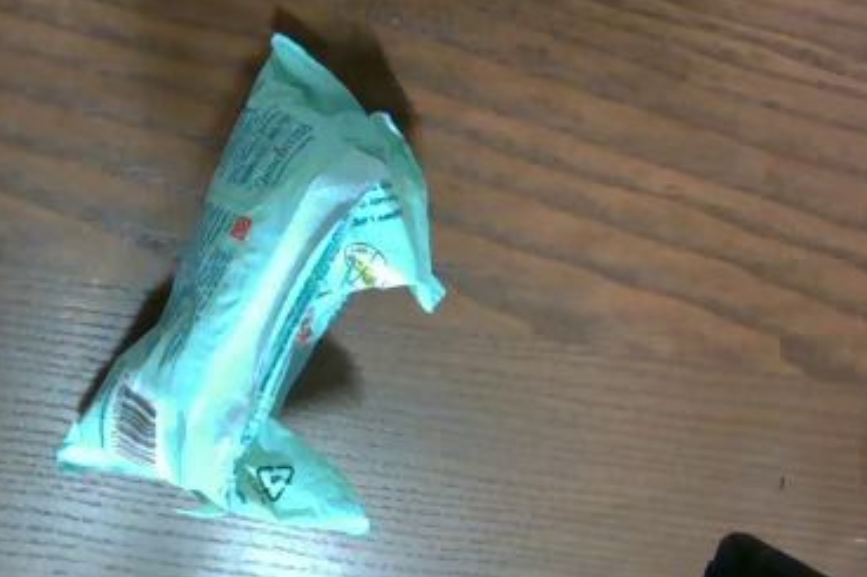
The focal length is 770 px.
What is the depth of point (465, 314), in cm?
22.3
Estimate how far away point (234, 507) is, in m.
0.183
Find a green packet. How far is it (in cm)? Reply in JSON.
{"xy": [309, 236], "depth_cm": 16.8}
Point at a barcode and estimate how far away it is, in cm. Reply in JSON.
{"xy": [135, 410], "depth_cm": 18.2}
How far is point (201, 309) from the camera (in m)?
0.173
